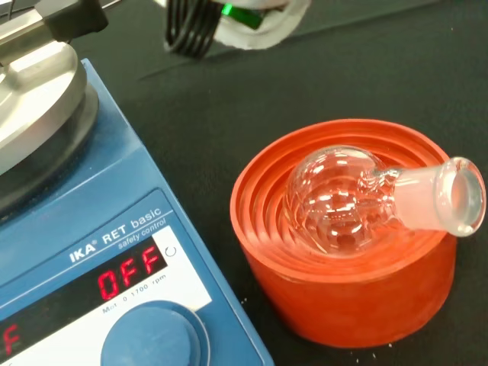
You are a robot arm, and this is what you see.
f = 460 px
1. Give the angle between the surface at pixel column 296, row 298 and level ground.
89 deg
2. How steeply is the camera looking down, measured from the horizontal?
42 deg
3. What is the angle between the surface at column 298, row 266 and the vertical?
53 deg
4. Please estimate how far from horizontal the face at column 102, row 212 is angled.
15 deg
